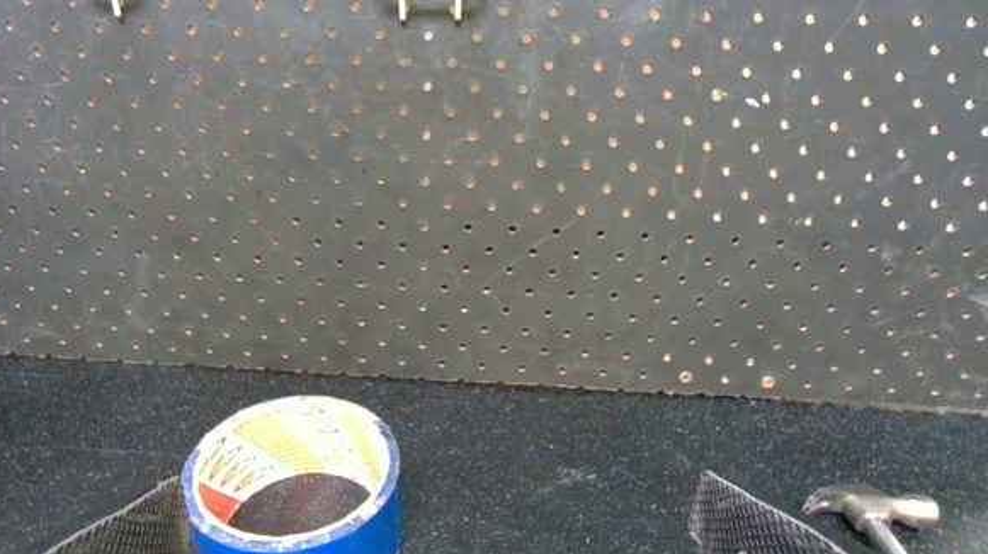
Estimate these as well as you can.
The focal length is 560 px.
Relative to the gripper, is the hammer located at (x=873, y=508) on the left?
No
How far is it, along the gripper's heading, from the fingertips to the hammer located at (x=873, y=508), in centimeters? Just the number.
12.1
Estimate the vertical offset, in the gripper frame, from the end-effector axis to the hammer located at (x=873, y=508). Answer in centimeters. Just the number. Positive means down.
13.7
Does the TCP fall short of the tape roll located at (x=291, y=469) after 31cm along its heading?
No
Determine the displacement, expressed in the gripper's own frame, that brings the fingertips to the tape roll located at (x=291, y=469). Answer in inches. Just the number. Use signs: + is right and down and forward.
(-3.2, 5.5, 5.7)
